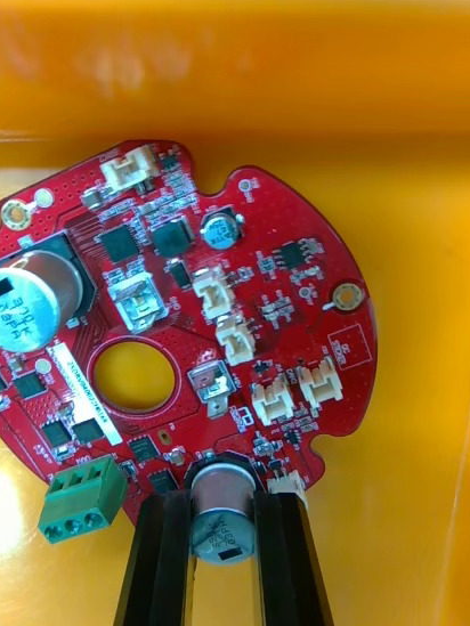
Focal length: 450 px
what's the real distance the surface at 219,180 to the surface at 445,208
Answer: Somewhere around 55 millimetres.
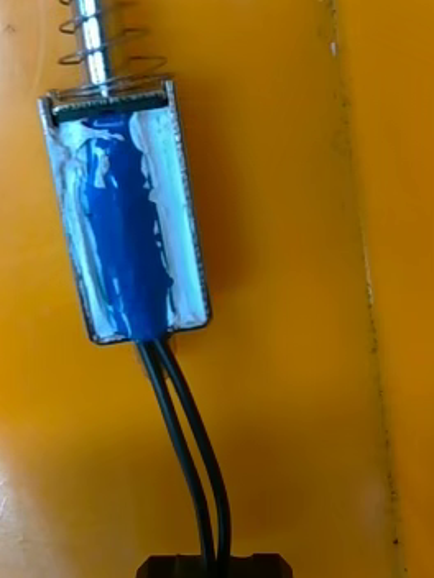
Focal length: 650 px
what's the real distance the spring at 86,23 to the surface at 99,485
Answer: Somewhere around 70 millimetres.
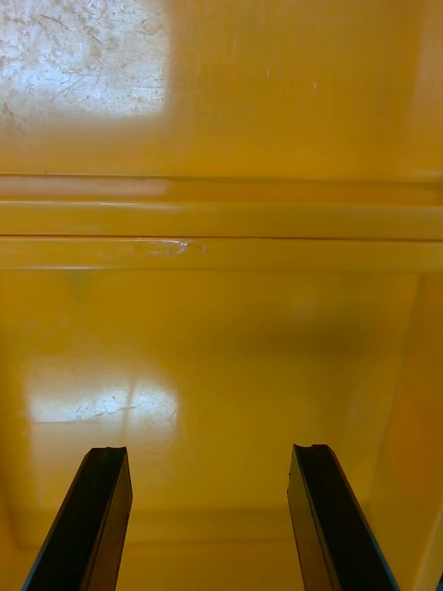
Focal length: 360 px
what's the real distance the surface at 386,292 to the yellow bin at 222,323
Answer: Somewhere around 110 millimetres.
